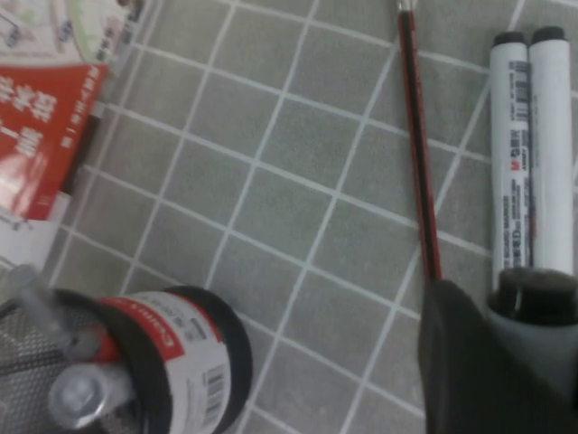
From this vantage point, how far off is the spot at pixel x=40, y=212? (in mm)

325

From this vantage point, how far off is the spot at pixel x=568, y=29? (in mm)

245

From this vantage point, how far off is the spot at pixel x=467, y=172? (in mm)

254

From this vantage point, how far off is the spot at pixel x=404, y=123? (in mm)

267

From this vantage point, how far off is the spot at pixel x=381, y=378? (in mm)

260

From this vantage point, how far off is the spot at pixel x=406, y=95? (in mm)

264

